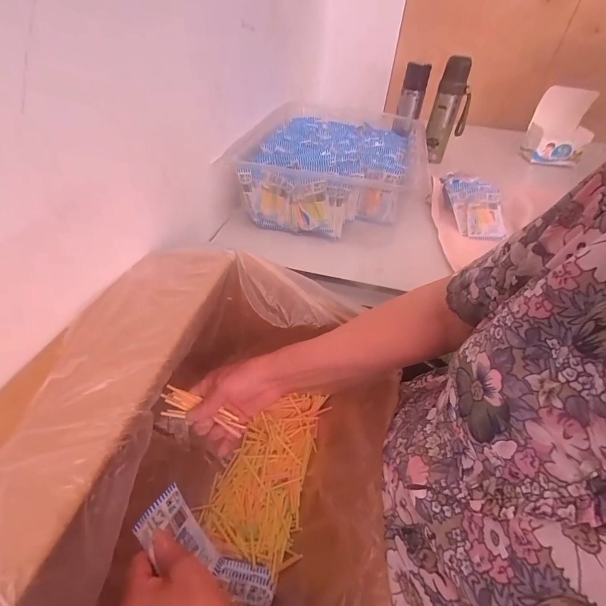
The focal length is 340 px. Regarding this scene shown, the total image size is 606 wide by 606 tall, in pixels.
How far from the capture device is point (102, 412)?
0.250m

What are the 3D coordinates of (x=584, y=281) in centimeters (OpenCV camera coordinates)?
(16.0, -1.2, 19.1)

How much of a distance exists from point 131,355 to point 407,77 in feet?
3.201

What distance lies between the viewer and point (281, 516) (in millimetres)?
474

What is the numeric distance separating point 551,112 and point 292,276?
1078 mm

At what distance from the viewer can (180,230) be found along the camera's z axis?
642mm

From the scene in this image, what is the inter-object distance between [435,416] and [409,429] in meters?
0.032

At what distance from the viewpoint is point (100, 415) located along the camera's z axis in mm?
248

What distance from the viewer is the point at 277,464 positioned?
51.3 centimetres

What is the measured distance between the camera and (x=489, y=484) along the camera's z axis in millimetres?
217

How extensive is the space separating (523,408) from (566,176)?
1.195m

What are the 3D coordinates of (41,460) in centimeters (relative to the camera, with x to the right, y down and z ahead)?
(-17.1, 10.3, 22.0)

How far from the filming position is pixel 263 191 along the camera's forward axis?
59.4 centimetres

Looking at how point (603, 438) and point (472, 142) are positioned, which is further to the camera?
point (472, 142)

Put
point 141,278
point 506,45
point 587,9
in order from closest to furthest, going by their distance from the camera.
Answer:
1. point 141,278
2. point 587,9
3. point 506,45

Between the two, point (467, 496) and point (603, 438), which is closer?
point (603, 438)

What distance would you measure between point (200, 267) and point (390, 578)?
34.4 cm

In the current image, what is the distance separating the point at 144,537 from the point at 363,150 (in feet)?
2.464

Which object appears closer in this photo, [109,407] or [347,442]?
[109,407]

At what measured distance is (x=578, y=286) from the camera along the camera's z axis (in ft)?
0.635

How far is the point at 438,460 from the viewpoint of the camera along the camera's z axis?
0.271 metres

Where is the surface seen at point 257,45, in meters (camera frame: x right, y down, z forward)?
(-0.140, -0.787, 1.028)

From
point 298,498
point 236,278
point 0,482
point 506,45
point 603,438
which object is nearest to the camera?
point 603,438
